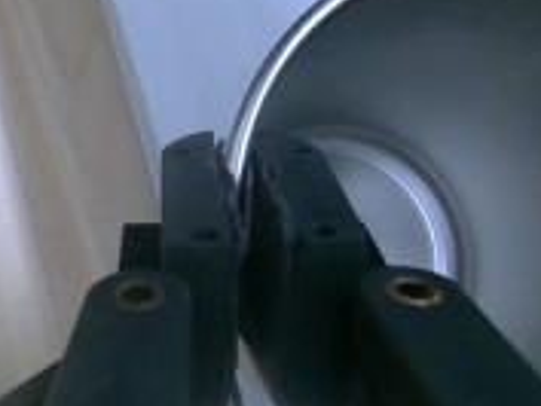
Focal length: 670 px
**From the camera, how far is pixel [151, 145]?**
~22.8 cm

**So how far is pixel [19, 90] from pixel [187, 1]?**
~7.4 cm

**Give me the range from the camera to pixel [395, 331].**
~6.8 cm

